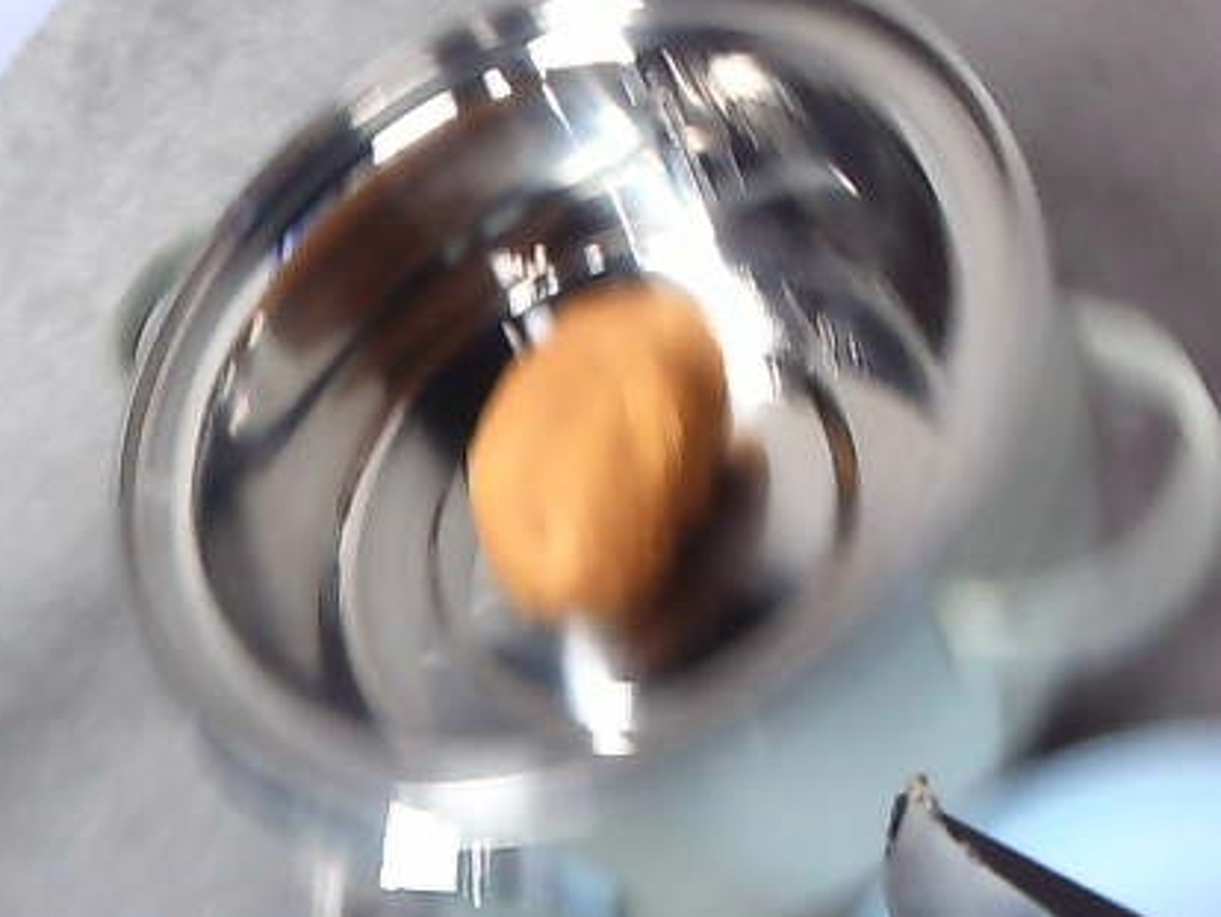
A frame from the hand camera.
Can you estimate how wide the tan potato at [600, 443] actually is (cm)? Around 6.8 centimetres
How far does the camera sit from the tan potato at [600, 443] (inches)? Around 13.5 inches
